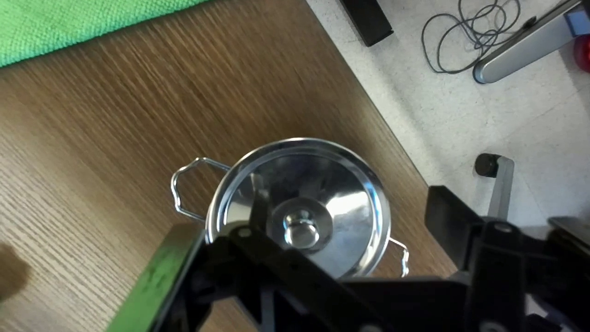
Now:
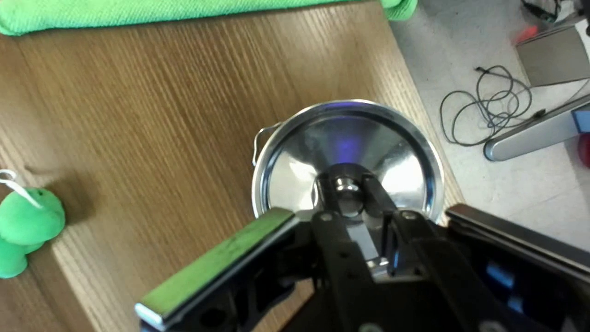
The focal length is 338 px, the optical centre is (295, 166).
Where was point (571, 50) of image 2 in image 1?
out of view
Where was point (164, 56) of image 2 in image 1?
[44, 100]
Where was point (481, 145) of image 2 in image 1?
[470, 69]
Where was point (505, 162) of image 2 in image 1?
[497, 82]
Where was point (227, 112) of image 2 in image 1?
[137, 151]
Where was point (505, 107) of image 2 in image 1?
[492, 22]
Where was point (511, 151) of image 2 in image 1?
[502, 70]
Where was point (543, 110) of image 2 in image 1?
[533, 18]
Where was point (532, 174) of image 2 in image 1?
[527, 89]
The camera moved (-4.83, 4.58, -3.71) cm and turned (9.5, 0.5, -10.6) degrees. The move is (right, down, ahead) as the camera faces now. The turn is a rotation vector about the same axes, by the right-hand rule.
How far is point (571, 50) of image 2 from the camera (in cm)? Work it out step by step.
Same point in image 1: out of view, so can't triangulate
Estimated depth ~ 86.2 cm
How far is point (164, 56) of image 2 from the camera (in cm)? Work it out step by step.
Same point in image 1: (44, 100)
Lens distortion: small
Corrected for the turn = (44, 100) rotated by (-9.5, -0.5, 10.6) degrees = (58, 112)
Shift in x = 58 - 164 = -106 px
Pixels from centre = 58 - 295 = -237 px
Depth = (focal length * move right - pixels from centre * move ahead) / shift = (338 * (-4.83) - (-237) * (-3.71)) / (-106) = (-1632.54 - 879.27) / (-106) = -2511.81 / (-106) = 23.7 cm
